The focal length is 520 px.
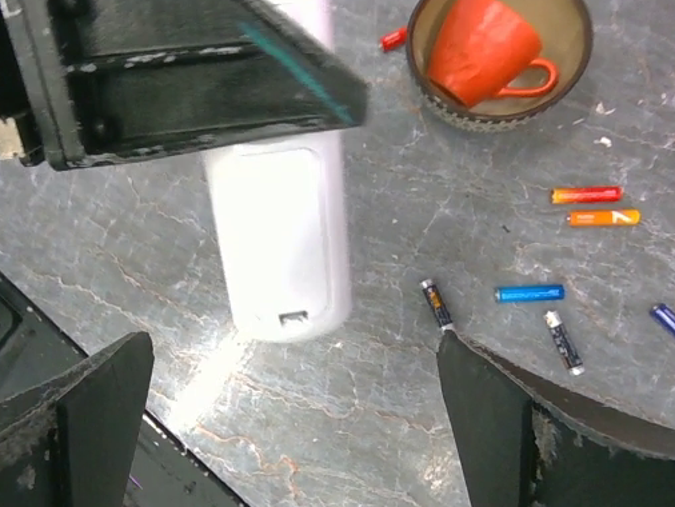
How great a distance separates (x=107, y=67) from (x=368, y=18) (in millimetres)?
333

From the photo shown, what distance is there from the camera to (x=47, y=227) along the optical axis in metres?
0.406

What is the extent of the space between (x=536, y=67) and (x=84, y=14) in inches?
11.79

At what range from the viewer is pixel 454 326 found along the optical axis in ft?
1.162

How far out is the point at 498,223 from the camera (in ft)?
1.223

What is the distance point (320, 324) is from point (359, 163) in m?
0.225

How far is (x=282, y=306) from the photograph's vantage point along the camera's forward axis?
18.0 centimetres

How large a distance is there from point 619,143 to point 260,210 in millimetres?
312

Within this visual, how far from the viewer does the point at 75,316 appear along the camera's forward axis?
386 mm

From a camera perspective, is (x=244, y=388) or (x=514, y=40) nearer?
(x=514, y=40)

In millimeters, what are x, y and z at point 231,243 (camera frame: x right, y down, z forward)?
(-36, -3, 174)

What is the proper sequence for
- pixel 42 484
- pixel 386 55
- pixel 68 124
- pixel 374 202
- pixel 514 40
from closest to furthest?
1. pixel 42 484
2. pixel 68 124
3. pixel 514 40
4. pixel 374 202
5. pixel 386 55

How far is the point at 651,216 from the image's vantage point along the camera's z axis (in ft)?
1.195

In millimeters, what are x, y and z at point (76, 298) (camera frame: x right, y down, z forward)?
(-203, 35, 389)

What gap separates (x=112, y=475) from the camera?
113 millimetres

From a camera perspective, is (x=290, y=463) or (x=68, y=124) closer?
(x=68, y=124)

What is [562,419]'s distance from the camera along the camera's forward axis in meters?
0.086

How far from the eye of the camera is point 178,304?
1.248 feet

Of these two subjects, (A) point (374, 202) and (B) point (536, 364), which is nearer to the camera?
(B) point (536, 364)

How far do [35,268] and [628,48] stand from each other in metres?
0.477

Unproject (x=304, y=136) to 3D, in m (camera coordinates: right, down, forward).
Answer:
(-0.010, -0.035, 0.160)

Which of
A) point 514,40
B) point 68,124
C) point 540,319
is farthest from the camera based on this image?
point 540,319

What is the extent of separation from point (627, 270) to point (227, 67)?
1.038 ft
